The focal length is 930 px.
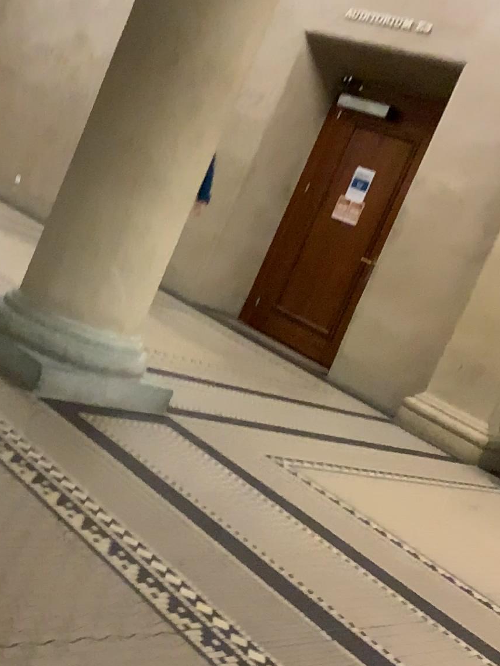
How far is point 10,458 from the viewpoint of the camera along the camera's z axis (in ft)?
8.58

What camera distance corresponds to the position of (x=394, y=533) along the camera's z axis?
3.68 metres

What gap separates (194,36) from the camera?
11.6 ft

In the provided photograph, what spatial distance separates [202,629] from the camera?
2138 millimetres

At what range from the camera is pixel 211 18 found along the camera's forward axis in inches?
139

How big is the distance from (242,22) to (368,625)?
7.36 ft

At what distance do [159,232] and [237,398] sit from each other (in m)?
1.25

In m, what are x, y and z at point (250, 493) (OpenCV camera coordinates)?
(0.00, 0.57, 3.32)

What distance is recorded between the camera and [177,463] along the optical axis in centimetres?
329

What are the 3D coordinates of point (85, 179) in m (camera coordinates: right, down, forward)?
(-0.65, -0.60, 3.64)

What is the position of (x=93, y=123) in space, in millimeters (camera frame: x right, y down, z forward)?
(-624, -837, 3669)

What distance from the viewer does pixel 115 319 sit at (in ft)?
12.2

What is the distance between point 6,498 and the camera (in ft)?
7.69

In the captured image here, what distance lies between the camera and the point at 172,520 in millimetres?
2741
